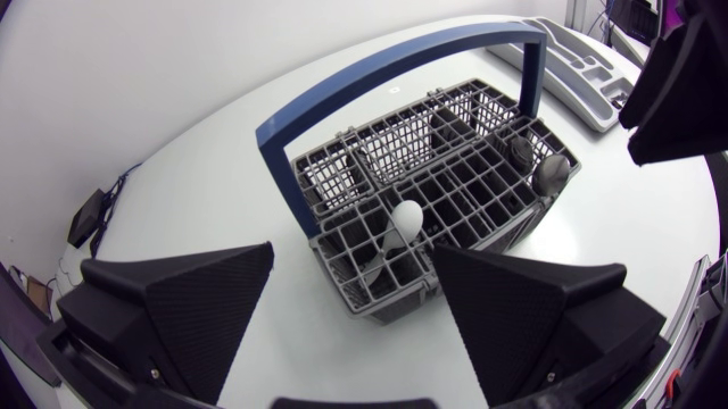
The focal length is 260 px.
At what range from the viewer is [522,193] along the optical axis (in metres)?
0.158

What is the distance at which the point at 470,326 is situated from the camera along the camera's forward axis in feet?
0.244

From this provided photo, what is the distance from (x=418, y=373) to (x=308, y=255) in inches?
7.30

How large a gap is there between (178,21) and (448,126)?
0.605 metres

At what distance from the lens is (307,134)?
432 millimetres

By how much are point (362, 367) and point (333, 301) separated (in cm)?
8.0

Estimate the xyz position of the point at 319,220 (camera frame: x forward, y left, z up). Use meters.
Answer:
(0.175, 0.024, -0.025)

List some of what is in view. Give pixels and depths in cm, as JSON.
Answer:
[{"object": "spoon", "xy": [406, 219], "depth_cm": 16.1}]

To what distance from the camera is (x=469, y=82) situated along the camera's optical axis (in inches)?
9.17

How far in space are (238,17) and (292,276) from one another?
1.832 ft

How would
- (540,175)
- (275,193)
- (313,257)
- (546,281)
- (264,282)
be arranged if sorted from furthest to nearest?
(275,193) → (313,257) → (540,175) → (264,282) → (546,281)

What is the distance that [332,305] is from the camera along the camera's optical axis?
0.258m

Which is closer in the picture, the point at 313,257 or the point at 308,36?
the point at 313,257

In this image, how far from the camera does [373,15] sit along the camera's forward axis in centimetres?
57.7

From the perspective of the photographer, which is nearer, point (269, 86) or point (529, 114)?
point (529, 114)

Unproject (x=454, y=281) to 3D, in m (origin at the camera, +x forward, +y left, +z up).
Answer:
(0.089, -0.039, -0.037)

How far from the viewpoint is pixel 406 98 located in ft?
1.404

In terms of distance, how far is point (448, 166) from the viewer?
0.596 ft
